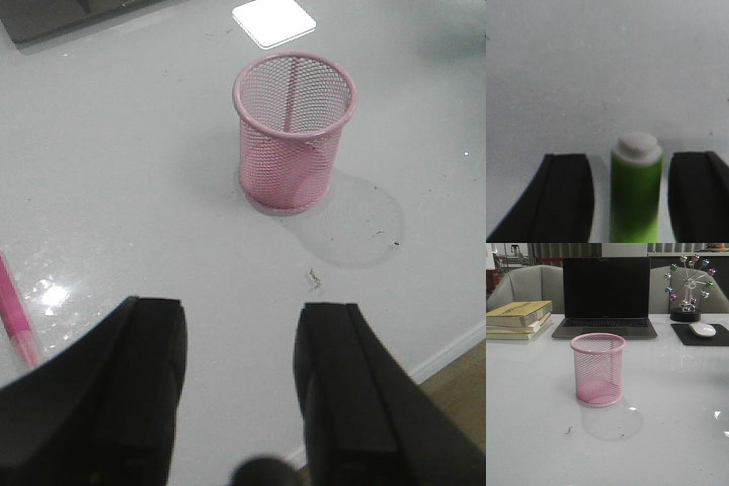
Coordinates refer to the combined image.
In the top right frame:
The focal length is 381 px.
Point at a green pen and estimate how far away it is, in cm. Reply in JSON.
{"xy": [636, 214], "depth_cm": 11.5}
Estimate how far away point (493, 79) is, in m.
0.117
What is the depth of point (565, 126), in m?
0.122
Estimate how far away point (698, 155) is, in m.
0.110
